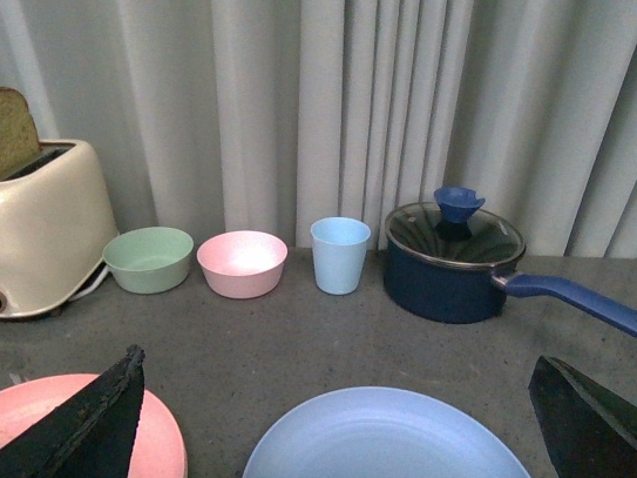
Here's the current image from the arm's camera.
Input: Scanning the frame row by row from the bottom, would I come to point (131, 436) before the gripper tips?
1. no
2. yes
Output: 2
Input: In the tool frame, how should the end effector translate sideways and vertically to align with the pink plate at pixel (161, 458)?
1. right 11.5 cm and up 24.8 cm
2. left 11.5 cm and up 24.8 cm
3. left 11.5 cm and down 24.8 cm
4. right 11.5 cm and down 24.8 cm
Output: 3
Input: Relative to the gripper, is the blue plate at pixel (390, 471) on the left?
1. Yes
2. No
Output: 2
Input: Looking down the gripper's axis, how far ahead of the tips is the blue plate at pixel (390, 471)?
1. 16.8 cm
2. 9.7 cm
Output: 1
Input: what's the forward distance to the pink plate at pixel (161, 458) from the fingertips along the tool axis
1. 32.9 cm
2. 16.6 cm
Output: 2
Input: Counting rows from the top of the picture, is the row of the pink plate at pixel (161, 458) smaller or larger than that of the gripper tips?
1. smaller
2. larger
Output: 2
